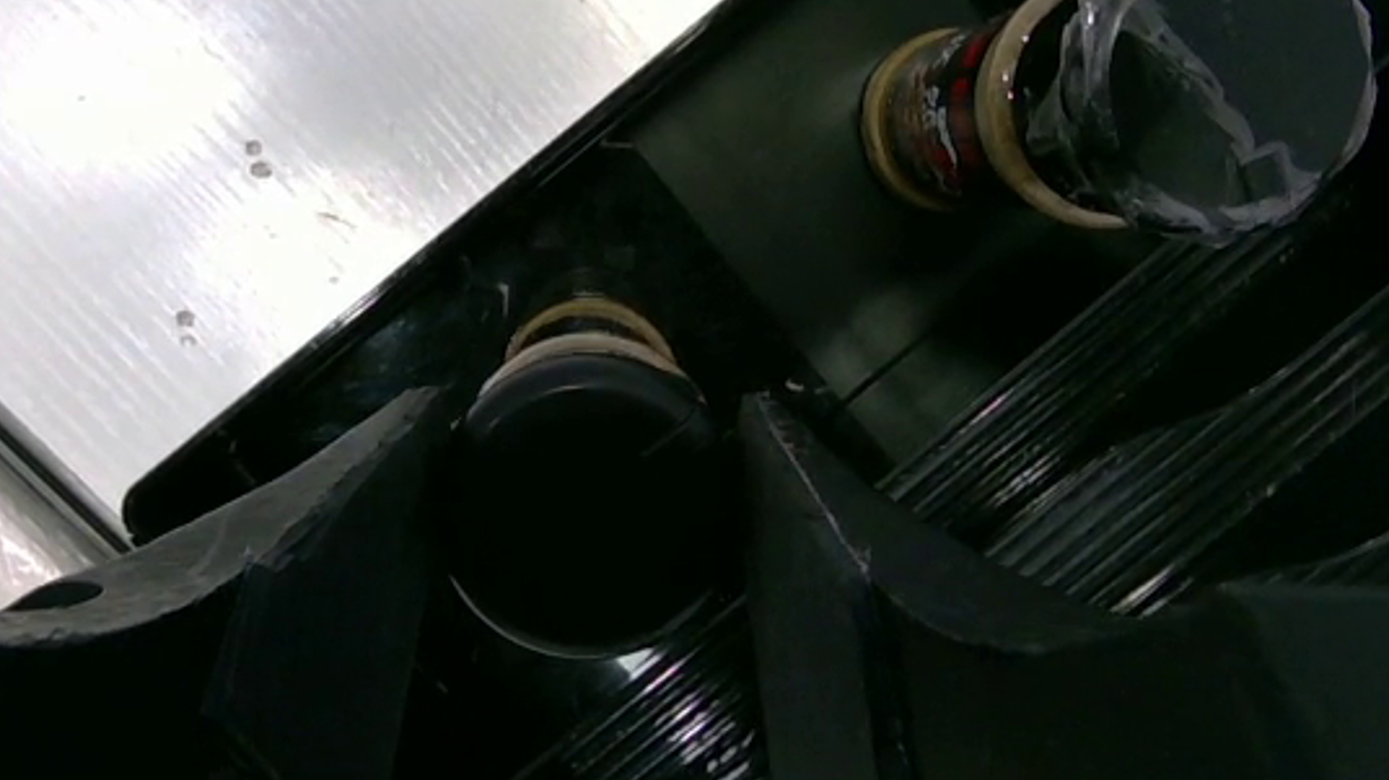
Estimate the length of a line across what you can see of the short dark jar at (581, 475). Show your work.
Actual size ≈ 3.5 cm
Edge pixels: (452, 475), (719, 475)
Apparent size = 719 - 452 = 267 px
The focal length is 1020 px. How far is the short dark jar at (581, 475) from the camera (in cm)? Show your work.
Depth = focal length × actual size / apparent size = 1020 × 3.5 / 267 = 13.4 cm
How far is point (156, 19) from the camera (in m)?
0.22
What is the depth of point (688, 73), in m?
0.22
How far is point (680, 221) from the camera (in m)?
0.23
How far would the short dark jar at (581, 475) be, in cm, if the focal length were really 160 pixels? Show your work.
Depth = focal length × actual size / apparent size = 160 × 3.5 / 267 = 2.1 cm
